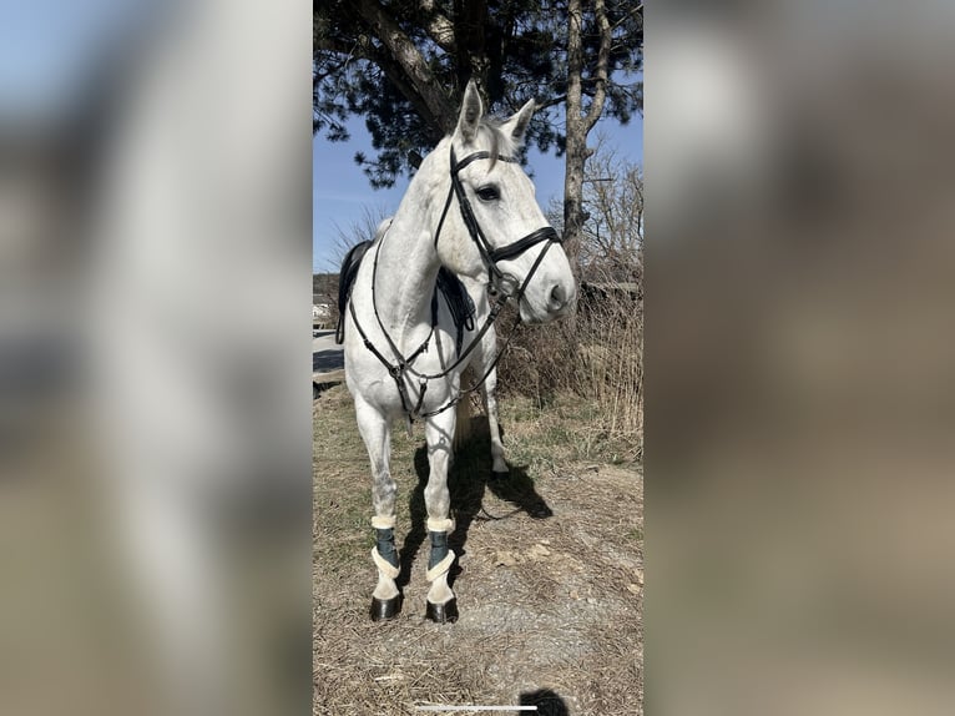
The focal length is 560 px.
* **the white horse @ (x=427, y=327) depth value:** 223.1 cm
